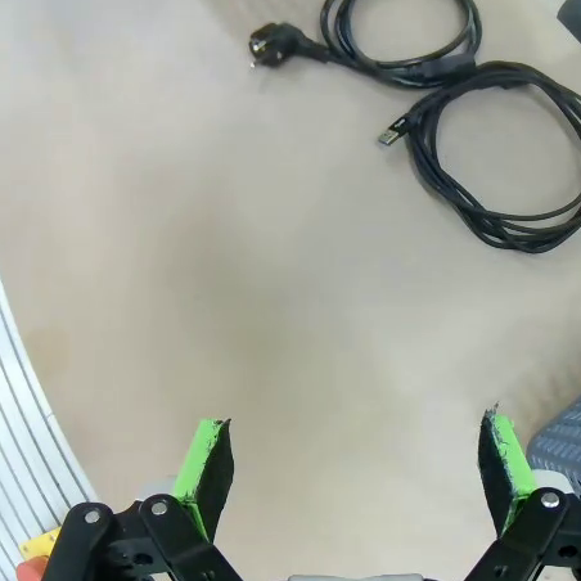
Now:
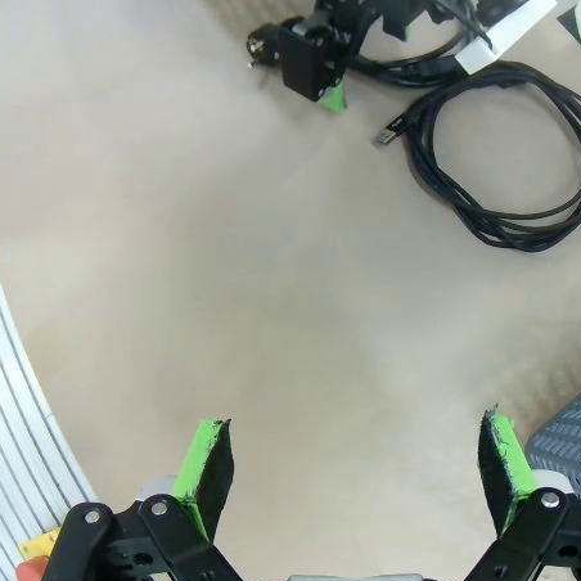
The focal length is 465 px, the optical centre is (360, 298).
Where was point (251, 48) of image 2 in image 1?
[253, 48]
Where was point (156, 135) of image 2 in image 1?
[158, 135]
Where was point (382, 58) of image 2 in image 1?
[385, 58]
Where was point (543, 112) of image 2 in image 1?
[545, 113]
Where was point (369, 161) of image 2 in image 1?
[370, 162]
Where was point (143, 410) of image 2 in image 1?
[144, 411]
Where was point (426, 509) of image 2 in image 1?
[427, 510]
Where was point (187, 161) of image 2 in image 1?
[189, 161]
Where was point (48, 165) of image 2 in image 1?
[49, 164]
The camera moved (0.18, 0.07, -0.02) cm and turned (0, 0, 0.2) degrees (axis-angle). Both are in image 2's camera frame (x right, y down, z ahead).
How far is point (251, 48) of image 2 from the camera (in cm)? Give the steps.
Same point in image 1: (253, 48)
Lens distortion: too large to triangulate
Depth by eye: about 34.8 cm
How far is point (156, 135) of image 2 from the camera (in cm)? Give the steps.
Same point in image 1: (158, 135)
Lens distortion: too large to triangulate
Depth by eye: about 35.3 cm
